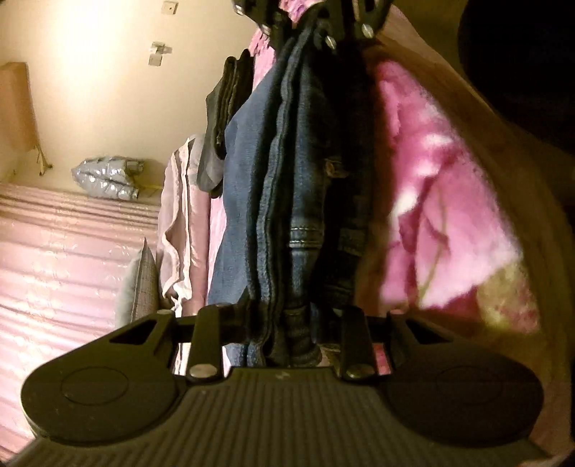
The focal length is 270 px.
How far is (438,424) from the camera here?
1.43 inches

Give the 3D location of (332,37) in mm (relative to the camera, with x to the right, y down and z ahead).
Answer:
(34, -143, 160)

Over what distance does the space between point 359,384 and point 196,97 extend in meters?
1.72

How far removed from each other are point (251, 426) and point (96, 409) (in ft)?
0.12

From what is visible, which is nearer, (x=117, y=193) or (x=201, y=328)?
(x=201, y=328)

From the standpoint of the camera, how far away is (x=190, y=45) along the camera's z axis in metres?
1.14

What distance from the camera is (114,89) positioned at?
1.20 m

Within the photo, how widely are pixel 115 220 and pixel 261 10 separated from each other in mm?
1775

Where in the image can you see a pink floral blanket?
(431, 201)

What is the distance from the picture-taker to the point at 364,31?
0.15 meters

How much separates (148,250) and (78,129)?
1.31 meters

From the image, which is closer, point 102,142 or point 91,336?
point 91,336

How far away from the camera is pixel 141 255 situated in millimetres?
773

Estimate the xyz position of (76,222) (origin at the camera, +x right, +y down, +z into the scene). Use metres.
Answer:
(-1.453, -0.039, 1.398)

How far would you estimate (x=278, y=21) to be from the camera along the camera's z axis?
0.593 ft

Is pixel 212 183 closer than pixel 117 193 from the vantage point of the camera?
Yes

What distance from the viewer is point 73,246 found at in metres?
1.32

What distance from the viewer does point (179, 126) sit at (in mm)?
1554
